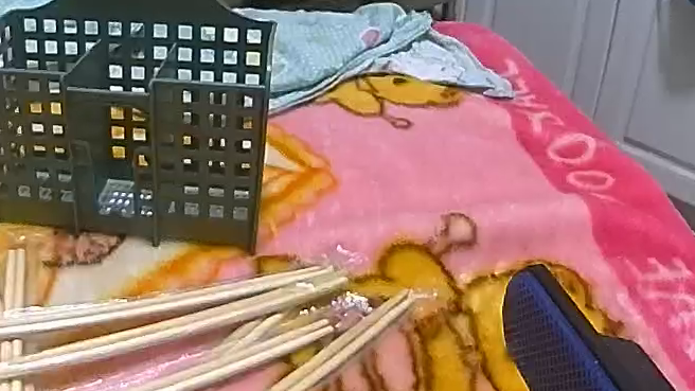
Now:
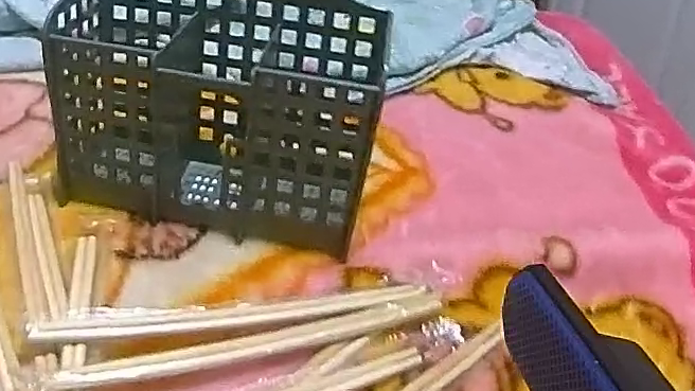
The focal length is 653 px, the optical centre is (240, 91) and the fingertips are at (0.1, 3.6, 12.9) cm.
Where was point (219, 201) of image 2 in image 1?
[135, 211]
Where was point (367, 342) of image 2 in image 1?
[280, 318]
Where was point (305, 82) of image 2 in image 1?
[202, 91]
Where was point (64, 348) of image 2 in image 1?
[2, 344]
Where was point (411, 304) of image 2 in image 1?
[319, 282]
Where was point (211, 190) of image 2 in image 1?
[127, 202]
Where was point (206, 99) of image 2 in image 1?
[115, 117]
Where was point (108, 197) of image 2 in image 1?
[33, 216]
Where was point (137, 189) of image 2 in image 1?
[59, 205]
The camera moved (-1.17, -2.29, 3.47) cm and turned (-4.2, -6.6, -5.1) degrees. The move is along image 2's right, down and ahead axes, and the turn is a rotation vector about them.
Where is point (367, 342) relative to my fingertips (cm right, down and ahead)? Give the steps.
Same point in image 1: (280, 318)
Lens distortion: too large to triangulate
Depth: about 29.0 cm
Right of the camera: about 6.0 cm
Down from the camera: about 12.0 cm
From the fingertips = (right, down, depth) - fingertips = (6.0, 12.0, 29.0) - (0.1, 3.6, 12.9) = (5.9, 8.4, 16.1) cm
Would closing now pinch that exact spot? no
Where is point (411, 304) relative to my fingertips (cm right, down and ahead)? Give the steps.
Same point in image 1: (319, 282)
Lens distortion: too large to triangulate
Depth: about 30.5 cm
Right of the camera: about 8.5 cm
Down from the camera: about 10.6 cm
From the fingertips = (right, down, depth) - fingertips = (8.5, 10.6, 30.5) - (0.1, 3.6, 12.9) = (8.4, 7.0, 17.6) cm
Would closing now pinch that exact spot? no
